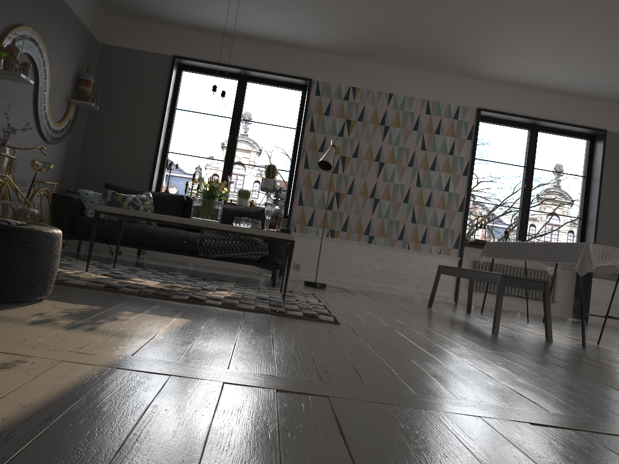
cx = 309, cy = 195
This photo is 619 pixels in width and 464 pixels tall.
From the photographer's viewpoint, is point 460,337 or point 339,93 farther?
point 339,93

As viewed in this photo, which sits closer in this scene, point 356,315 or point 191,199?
point 356,315

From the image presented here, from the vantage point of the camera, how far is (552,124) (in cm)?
733

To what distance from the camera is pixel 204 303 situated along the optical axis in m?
3.19

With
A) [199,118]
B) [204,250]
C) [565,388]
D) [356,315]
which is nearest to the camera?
[565,388]

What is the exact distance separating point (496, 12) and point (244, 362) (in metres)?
4.66

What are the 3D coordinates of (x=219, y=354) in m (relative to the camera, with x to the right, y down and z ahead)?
(-0.33, 0.58, 1.96)

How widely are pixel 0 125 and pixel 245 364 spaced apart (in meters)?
4.07

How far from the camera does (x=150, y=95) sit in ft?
22.6

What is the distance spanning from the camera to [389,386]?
1.86 metres

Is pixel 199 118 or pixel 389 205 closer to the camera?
pixel 389 205

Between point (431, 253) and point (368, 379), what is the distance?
5252 millimetres

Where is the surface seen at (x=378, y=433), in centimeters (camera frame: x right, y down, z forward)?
(17, 60, 134)

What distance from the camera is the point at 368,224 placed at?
6975 millimetres

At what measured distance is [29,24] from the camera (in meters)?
5.03

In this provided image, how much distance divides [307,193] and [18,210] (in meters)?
3.57

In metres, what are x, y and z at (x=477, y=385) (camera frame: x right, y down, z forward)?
(0.66, 0.75, 2.09)

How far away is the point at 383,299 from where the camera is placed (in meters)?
5.67

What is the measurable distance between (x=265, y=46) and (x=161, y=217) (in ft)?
12.7

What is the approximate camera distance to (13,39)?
4.59 metres

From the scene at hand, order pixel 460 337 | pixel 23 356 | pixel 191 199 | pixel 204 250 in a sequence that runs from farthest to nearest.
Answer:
pixel 191 199, pixel 204 250, pixel 460 337, pixel 23 356

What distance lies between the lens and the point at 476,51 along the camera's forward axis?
20.7 ft

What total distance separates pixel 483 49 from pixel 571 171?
37.9 meters
